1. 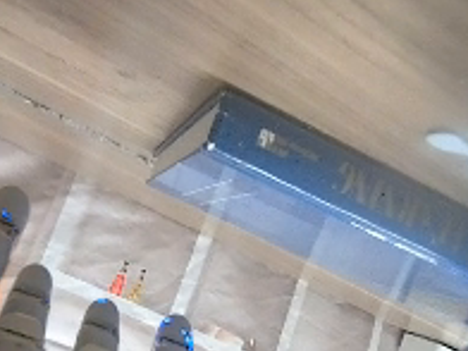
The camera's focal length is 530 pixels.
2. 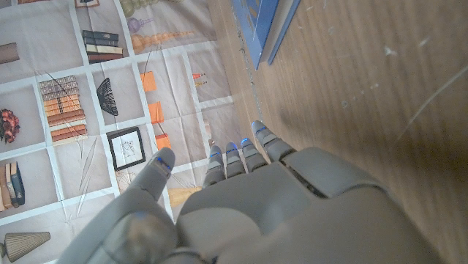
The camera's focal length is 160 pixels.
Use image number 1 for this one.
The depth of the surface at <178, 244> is twenty-seven inches.
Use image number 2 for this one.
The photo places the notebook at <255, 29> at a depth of seven inches.
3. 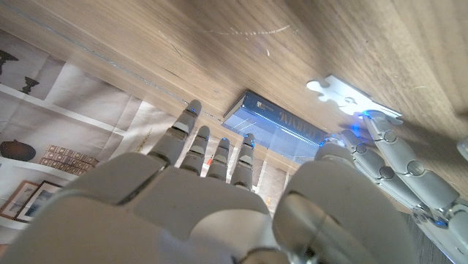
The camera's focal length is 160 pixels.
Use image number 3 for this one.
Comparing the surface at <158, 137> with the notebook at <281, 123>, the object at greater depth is the surface at <158, 137>.
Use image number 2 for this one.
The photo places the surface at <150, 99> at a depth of twenty-one inches.
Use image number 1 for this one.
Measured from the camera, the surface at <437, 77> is six inches away.
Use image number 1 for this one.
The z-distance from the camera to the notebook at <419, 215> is nine inches.
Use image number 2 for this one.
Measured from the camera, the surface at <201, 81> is twenty-one inches away.
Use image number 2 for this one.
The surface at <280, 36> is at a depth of six inches.
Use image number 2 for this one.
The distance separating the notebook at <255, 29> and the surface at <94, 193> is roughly twenty-four inches.
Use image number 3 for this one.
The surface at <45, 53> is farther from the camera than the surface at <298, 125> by ten inches.
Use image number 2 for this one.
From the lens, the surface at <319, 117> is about six inches away.
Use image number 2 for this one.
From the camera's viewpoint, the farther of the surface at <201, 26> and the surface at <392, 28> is the surface at <201, 26>.
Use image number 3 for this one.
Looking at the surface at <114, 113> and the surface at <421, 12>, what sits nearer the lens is the surface at <421, 12>.
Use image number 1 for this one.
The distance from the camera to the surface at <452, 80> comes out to six inches.
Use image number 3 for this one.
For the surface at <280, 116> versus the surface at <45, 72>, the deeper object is the surface at <45, 72>.
